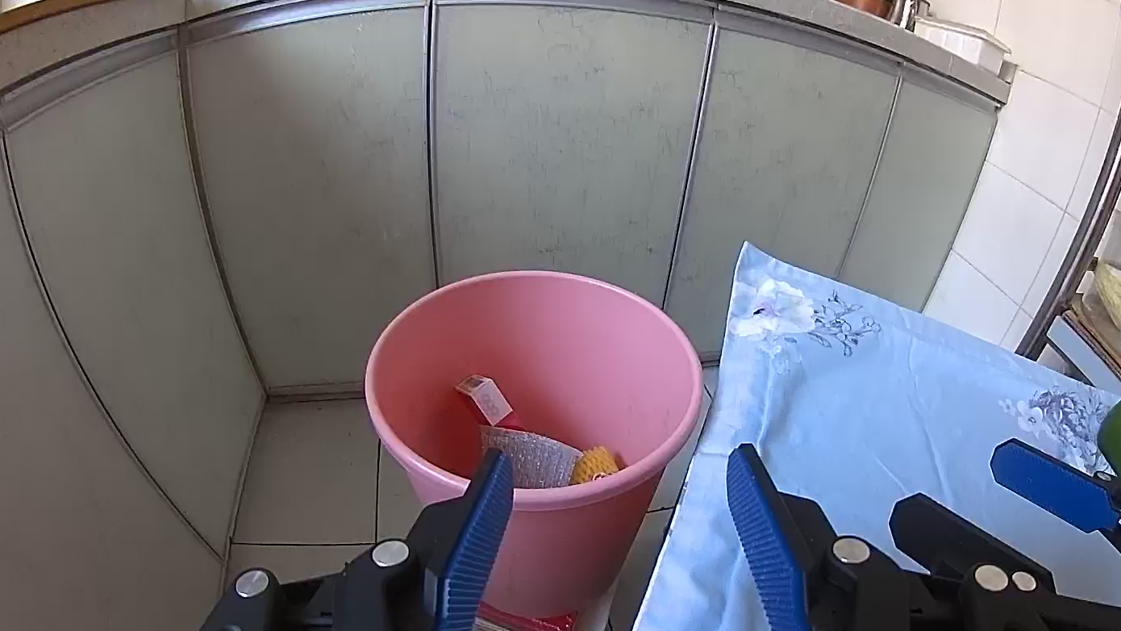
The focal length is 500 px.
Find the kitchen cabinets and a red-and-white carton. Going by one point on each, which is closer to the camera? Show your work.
Kitchen cabinets: at (547, 148), depth ≈ 67.5 cm
Red-and-white carton: at (486, 399), depth ≈ 39.4 cm
Comparison: 39.4 < 67.5
Closer: red-and-white carton
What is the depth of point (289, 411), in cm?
79.8
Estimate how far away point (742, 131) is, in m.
0.735
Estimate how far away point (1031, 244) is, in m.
0.821
